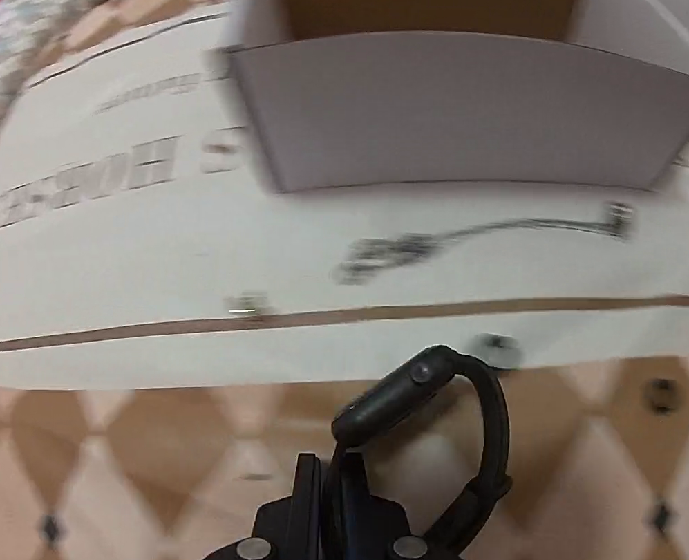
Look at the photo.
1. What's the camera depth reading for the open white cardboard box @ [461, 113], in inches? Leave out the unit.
5.2
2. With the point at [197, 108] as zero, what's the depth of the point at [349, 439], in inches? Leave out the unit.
-3.7
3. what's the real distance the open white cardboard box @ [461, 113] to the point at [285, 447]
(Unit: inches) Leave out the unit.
4.9
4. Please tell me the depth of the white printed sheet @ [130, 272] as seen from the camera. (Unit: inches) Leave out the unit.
6.4
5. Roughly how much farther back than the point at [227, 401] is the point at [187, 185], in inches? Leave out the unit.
1.6
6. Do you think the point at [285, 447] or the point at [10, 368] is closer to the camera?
point at [285, 447]
